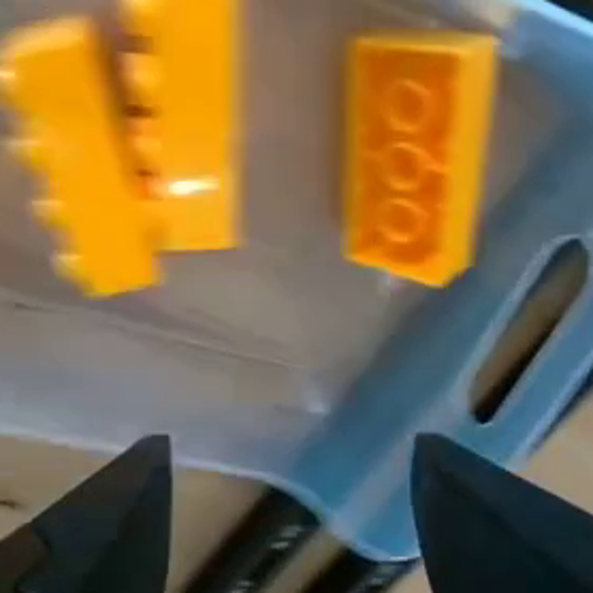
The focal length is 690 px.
Let me know the length of the yellow-orange block located at <421, 75>. (in metres) Round it. It comes to about 0.07 m.
How wide does the hand have to open to take the yellow-orange block located at <421, 75> (metres)? Round it. About 0.04 m.
what depth is the yellow-orange block located at <421, 75> at
(in metres) Round it. I'd say 0.18 m.
Not the pixel distance, the real one: how far is the yellow-orange block located at <421, 75> from the yellow block located at <180, 9> (metres)? Round it. Straight line: 0.06 m.
Estimate the distance from the camera to the yellow block located at <180, 9>. (in metres) Round it. I'd say 0.15 m.
